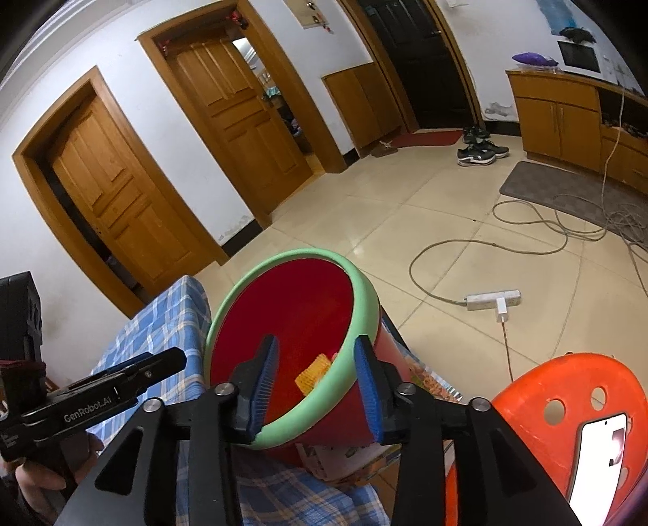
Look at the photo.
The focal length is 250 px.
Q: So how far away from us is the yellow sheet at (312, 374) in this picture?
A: Somewhere near 0.41 m.
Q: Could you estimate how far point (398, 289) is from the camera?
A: Close to 0.91 m.
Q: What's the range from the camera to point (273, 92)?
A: Estimated at 2.31 m.
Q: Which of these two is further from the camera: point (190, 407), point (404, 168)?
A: Farther: point (404, 168)
